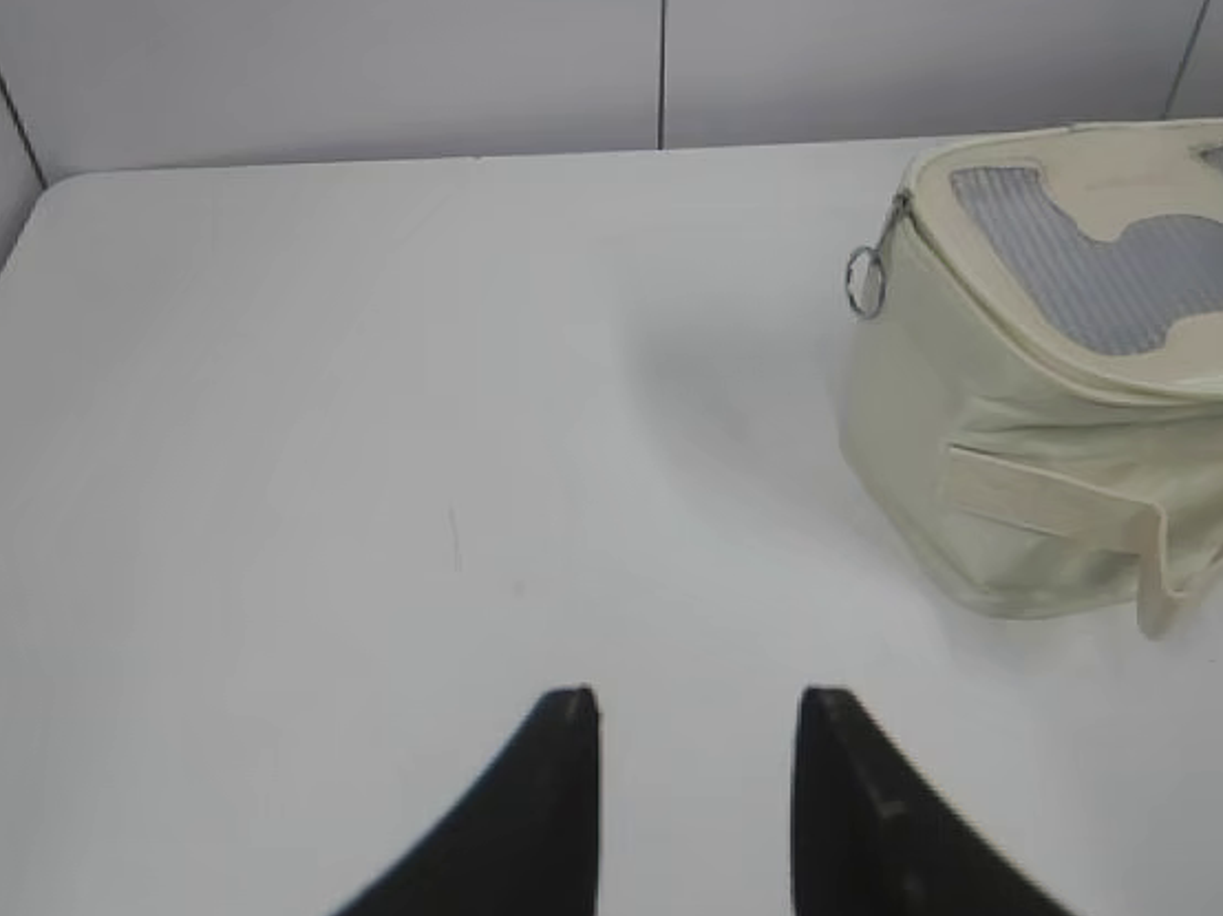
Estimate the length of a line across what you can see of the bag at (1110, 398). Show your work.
Physical size ≈ 18.7 cm
Edge pixels: (1110, 126), (1110, 601)
Apparent size = 601 − 126 = 475 px
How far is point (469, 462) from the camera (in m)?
0.493
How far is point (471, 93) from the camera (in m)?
0.672
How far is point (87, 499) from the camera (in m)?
0.474
